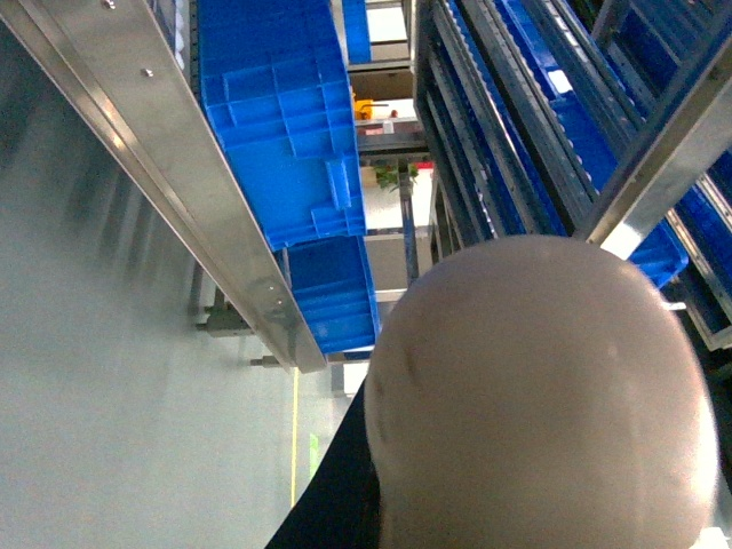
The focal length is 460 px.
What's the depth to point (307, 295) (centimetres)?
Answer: 89.6 centimetres
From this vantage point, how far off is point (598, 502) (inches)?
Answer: 2.7 inches
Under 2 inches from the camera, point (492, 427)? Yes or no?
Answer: no
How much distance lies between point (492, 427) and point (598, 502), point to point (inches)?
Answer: 0.7 inches
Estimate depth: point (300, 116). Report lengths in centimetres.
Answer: 51.0 centimetres
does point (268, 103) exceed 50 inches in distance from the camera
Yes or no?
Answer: no
